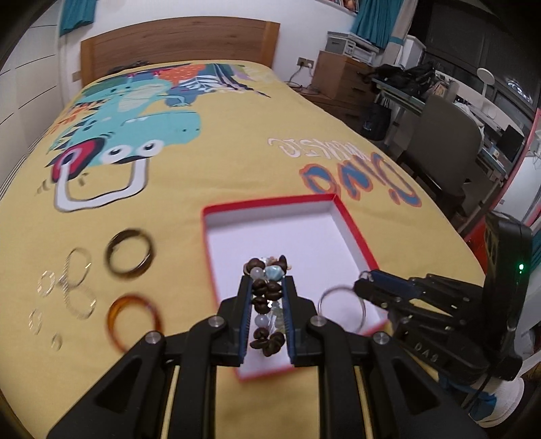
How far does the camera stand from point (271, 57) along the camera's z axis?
1264 millimetres

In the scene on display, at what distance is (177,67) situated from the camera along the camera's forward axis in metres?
0.877

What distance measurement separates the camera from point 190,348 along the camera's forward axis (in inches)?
2.42

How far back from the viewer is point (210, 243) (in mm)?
266

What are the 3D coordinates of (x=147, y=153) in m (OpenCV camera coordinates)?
(-0.258, -0.159, 0.369)

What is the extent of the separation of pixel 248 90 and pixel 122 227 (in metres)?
0.890

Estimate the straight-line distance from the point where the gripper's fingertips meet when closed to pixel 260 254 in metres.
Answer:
0.140

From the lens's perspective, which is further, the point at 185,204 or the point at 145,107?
the point at 145,107

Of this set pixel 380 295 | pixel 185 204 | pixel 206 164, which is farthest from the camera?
pixel 206 164

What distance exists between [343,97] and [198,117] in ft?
4.763

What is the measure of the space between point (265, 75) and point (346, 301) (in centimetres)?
131.5

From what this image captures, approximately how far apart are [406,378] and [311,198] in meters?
0.278

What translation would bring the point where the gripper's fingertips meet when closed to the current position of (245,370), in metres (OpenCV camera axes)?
(-0.023, 0.113, 0.046)

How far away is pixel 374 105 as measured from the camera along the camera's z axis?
134.8cm

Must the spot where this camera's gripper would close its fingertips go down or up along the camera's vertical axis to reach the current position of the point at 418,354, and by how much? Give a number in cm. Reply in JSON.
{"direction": "down", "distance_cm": 4.3}

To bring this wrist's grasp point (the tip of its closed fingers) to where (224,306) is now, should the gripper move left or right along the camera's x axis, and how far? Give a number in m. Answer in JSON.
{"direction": "left", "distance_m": 0.020}

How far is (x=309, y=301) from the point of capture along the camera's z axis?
0.312 feet

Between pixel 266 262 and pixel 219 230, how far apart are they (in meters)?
0.165

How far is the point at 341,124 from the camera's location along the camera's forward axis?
72.6 cm

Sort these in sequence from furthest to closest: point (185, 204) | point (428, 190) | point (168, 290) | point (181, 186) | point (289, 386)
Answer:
1. point (428, 190)
2. point (181, 186)
3. point (185, 204)
4. point (168, 290)
5. point (289, 386)

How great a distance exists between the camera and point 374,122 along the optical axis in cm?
141.4

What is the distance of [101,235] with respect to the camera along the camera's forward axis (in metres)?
0.239

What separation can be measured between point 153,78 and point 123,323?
1247 mm

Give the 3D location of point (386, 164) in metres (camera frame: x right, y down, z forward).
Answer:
(0.360, -0.191, 0.534)

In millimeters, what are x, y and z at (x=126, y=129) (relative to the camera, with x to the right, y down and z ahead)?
(-409, -285, 448)

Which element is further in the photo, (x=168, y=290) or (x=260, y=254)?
(x=260, y=254)

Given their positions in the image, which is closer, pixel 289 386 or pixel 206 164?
pixel 289 386
